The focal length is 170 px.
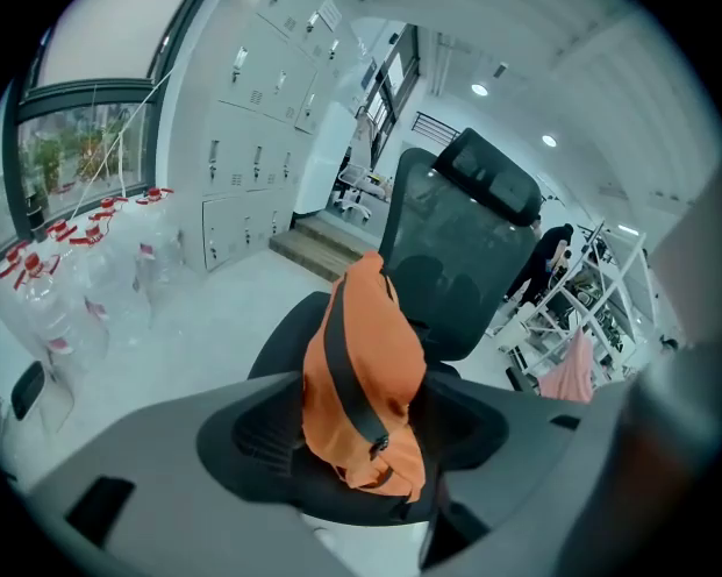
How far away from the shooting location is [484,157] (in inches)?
14.01

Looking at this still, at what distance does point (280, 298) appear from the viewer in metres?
1.06

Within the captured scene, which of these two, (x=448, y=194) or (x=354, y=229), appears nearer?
(x=448, y=194)

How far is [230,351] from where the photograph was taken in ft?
2.28

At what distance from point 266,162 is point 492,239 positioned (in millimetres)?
1219

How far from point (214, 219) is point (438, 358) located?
1.25 metres

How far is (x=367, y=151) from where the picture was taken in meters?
2.05

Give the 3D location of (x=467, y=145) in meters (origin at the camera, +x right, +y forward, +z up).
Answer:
(0.284, 0.345, 0.377)

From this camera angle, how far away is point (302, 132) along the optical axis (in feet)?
3.07

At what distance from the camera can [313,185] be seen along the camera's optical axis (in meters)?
1.40

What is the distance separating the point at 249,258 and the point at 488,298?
1466 millimetres

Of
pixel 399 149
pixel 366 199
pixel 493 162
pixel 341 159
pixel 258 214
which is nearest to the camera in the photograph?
pixel 493 162

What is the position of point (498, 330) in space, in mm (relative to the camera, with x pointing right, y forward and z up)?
(1708, 1836, -531)

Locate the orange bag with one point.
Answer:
(366,374)

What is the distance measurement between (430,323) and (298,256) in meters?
1.16

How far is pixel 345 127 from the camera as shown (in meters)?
1.26

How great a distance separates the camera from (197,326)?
0.68m

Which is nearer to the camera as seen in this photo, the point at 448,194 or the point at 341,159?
the point at 448,194
